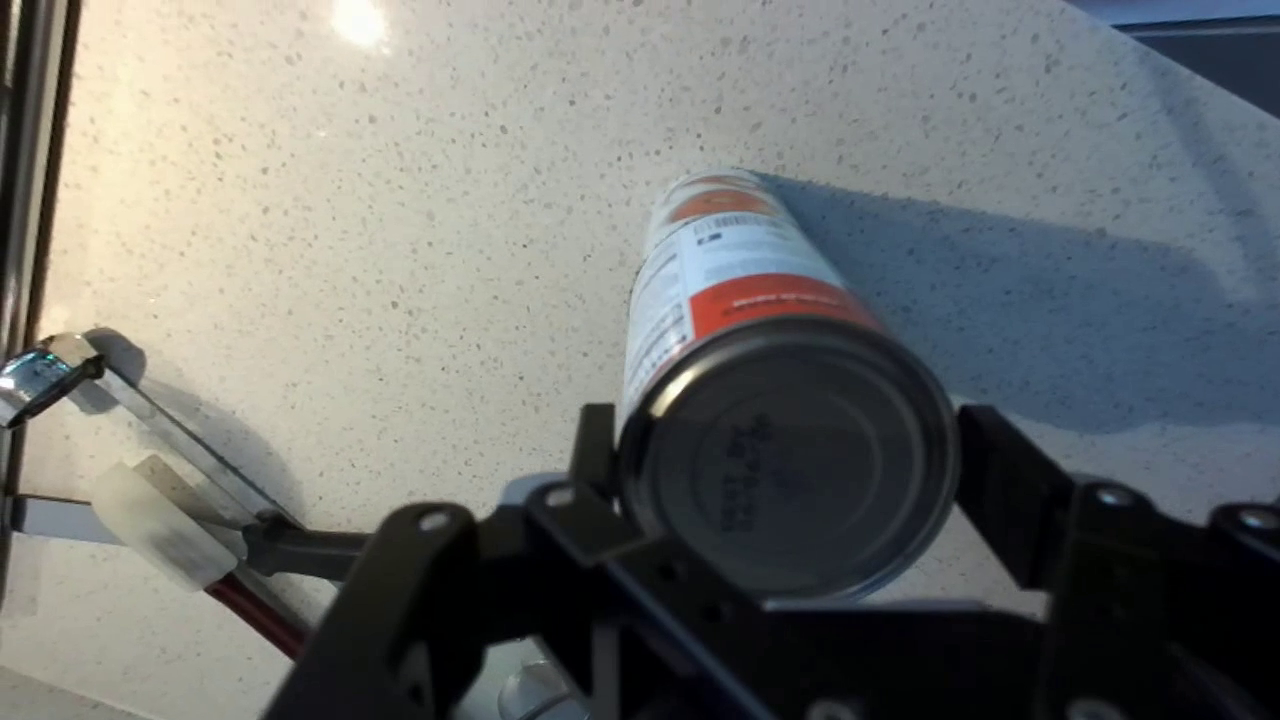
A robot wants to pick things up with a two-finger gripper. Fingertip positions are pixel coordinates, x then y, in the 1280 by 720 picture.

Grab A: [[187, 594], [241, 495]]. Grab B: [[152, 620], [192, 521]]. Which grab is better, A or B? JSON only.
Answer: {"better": "A", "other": "finger_hits_object"}

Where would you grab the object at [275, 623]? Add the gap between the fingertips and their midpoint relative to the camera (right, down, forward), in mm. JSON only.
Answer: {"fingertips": [[196, 596], [240, 496]], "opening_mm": 86, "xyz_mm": [-256, 111, 440]}

